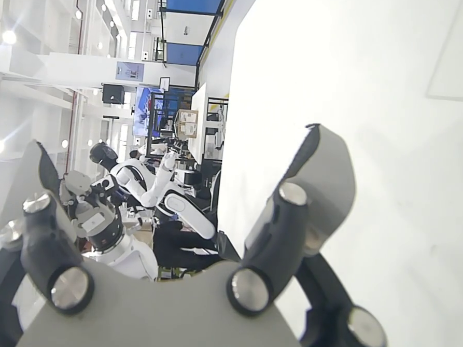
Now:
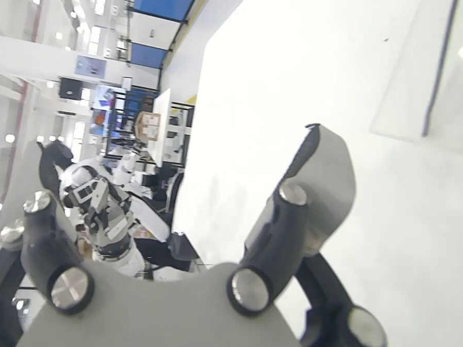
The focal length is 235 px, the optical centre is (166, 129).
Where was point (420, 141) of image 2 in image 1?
out of view
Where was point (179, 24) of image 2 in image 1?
[213, 17]
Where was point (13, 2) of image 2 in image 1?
[59, 20]
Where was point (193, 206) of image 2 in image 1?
[230, 201]
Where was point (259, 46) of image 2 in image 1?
[288, 20]
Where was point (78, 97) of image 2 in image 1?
[120, 101]
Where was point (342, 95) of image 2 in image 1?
[385, 58]
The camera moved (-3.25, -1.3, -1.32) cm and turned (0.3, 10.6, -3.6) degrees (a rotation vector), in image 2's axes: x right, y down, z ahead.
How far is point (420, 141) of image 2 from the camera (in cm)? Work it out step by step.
Same point in image 1: out of view, so can't triangulate
Estimated depth ≈ 16.9 cm
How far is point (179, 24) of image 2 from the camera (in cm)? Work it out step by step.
Same point in image 1: (213, 17)
Lens distortion: small
Without the rotation = (213, 17) rotated by (-0.3, -10.6, 3.6) degrees = (176, 23)
Shift in x = 176 - 179 = -3 px, too small to triangulate
Estimated depth ≈ 385.1 cm
